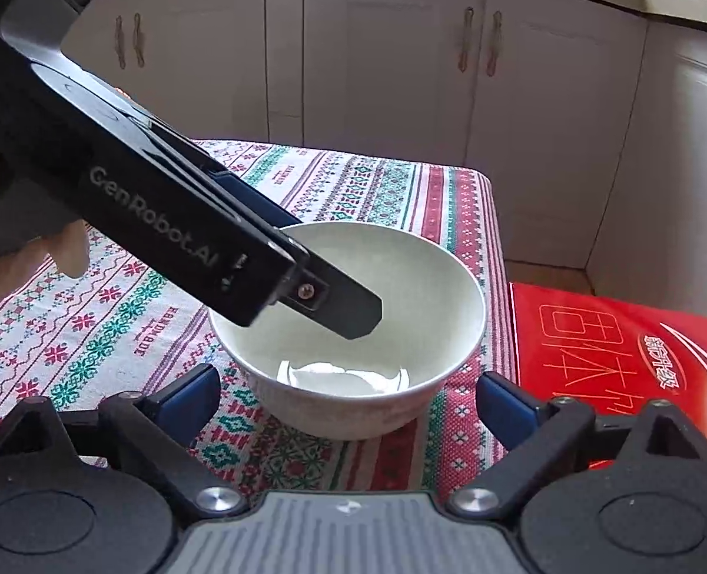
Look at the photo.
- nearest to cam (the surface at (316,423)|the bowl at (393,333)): The surface at (316,423)
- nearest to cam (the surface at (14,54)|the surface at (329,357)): The surface at (14,54)
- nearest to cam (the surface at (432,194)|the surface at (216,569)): The surface at (216,569)
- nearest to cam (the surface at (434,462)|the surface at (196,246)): The surface at (196,246)
